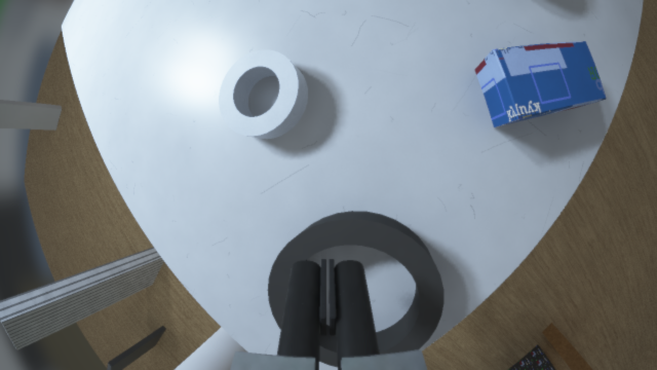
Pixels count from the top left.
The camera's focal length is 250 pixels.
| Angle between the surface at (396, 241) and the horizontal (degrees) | 0 |
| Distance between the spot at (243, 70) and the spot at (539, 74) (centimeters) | 17.0 |
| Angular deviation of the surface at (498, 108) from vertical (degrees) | 0 |
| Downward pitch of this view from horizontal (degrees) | 77 |
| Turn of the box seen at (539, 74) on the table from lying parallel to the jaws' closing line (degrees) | 15 |
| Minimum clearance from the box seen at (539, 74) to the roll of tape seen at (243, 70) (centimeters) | 10.6 |
